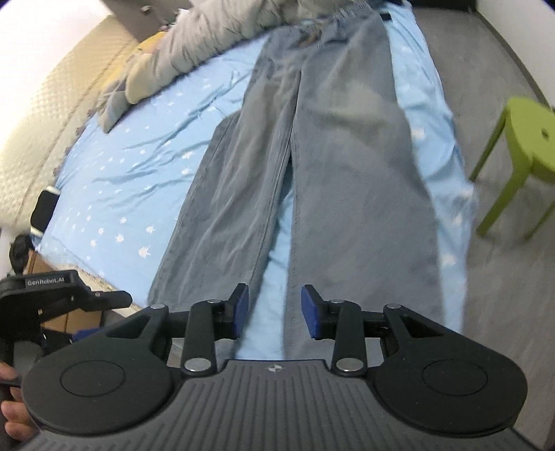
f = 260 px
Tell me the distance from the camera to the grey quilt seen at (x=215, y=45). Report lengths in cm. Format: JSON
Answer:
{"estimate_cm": 73.3}
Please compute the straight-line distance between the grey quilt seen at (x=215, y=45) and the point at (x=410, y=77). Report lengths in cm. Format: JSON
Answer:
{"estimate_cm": 68.3}
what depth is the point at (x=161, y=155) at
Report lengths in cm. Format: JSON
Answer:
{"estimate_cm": 60.5}
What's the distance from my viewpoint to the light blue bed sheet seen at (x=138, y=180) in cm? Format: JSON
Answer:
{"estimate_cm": 60.6}
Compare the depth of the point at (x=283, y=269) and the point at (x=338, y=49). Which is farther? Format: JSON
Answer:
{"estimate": "point at (x=338, y=49)"}
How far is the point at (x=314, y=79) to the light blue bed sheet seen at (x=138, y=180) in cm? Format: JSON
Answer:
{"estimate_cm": 49.3}
